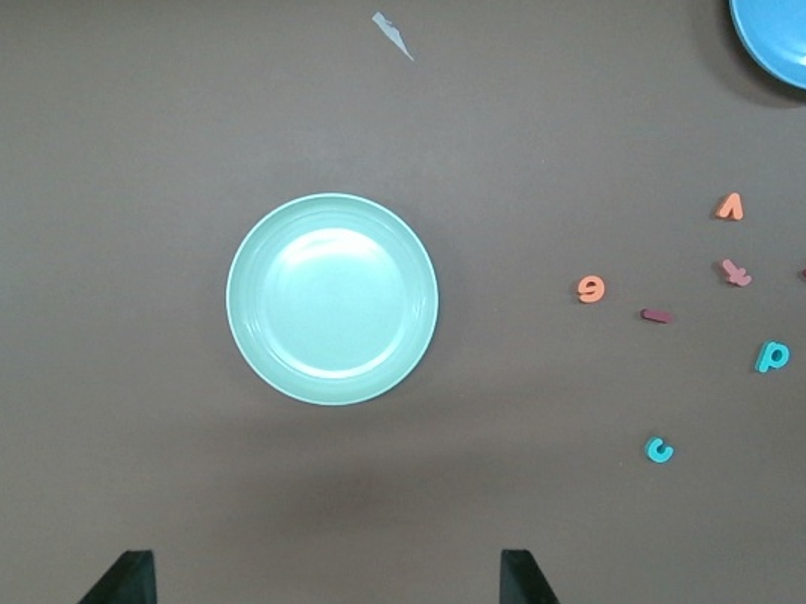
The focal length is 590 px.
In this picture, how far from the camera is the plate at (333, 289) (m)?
About 0.562 m
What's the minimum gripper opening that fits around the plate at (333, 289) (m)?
About 0.197 m
